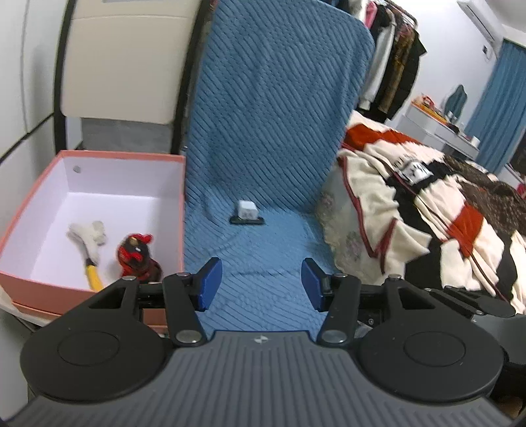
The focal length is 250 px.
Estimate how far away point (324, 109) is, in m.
0.52
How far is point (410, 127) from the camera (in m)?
1.89
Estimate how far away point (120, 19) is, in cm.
33.3
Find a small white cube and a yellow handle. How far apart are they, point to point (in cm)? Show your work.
Small white cube: at (247, 211), depth: about 57.9 cm
Yellow handle: at (94, 280), depth: about 33.6 cm
Difference in the image plane: about 27.8 cm
Depth difference = 57.9 - 33.6 = 24.3 cm
Total distance = sqrt(difference in the image plane^2 + depth difference^2) = sqrt(27.8^2 + 24.3^2) = 36.9 cm
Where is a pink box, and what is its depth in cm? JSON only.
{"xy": [132, 191], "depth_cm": 53.0}
